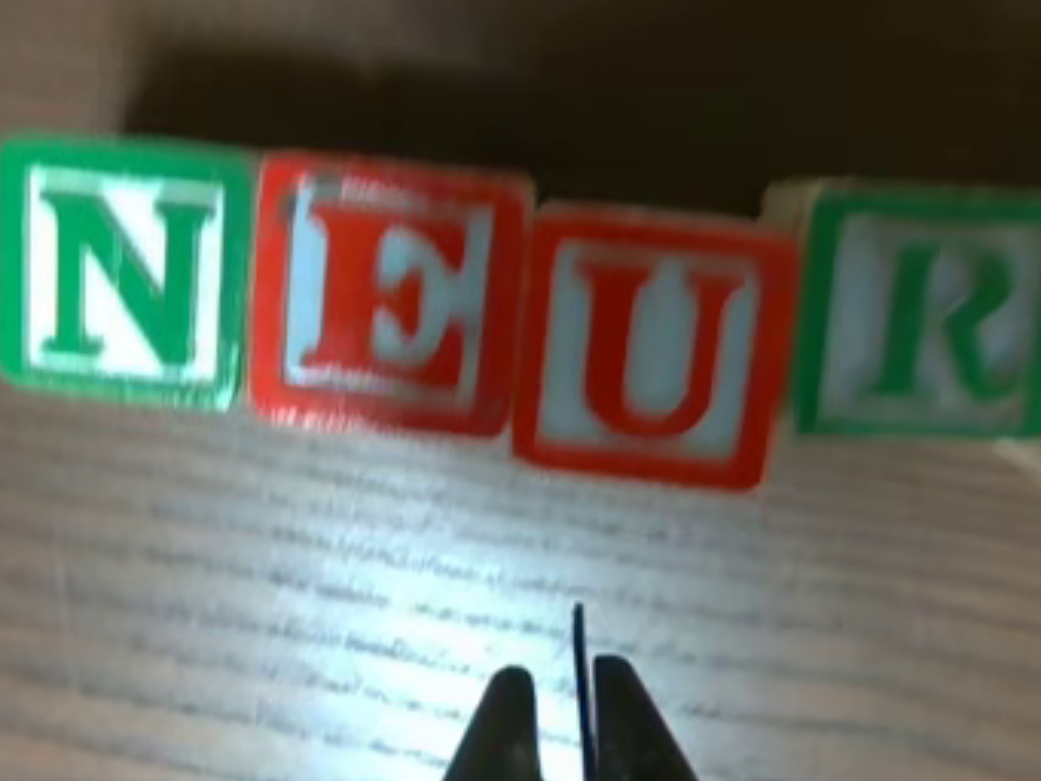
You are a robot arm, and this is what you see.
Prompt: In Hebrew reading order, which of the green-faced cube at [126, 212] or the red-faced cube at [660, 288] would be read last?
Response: The green-faced cube.

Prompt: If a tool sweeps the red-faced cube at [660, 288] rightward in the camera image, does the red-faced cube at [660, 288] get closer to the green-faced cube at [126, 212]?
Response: No.

